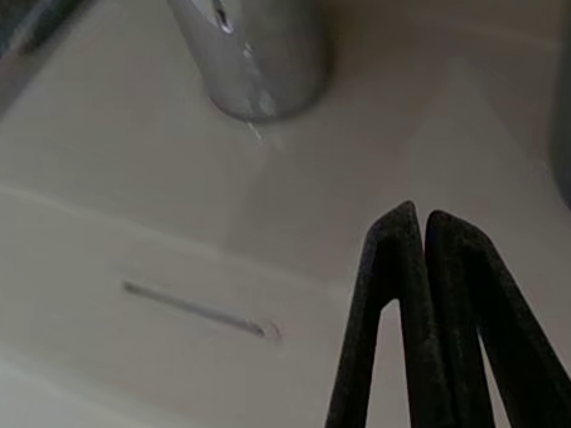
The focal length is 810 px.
Q: Say whether the spot at (168, 98) is located less than 540 mm from the camera that shot this.
A: Yes.
Q: How far off is the spot at (436, 0) from whoever took this picture? Tell me briefly.
A: About 285 mm from the camera.
Q: depth from camera for the spot at (281, 336)
Tell me briefly.
A: 278 mm from the camera.
Q: Compute the depth of the spot at (175, 132) in camera coordinates. Tell me briefly.
A: About 299 mm.
Q: If you stretched a string from the spot at (168, 98) straight to the spot at (561, 93), how long would it be? Tell me briefly.
A: 149 mm or so.
Q: What's the depth of the spot at (561, 93) in this frame? Tell me briefly.
A: Somewhere near 215 mm.
Q: distance from camera to the spot at (377, 137)? Tell me briefly.
A: I'd estimate 274 mm.
Q: Please tell me the depth of the spot at (38, 370) as seen from the camera. Tell me briefly.
A: That's 386 mm.
